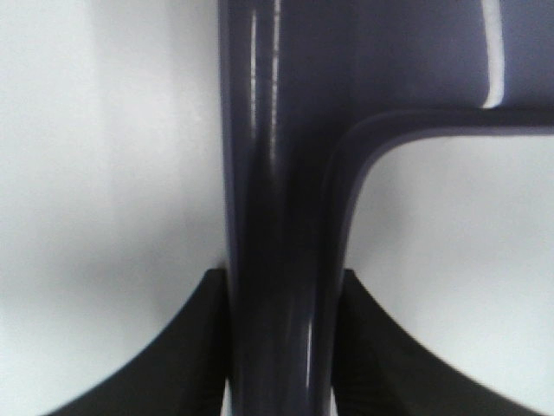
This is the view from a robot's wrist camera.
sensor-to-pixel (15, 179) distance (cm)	11
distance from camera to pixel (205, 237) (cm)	12
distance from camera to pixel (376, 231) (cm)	12
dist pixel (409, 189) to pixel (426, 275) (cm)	3
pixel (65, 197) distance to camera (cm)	11
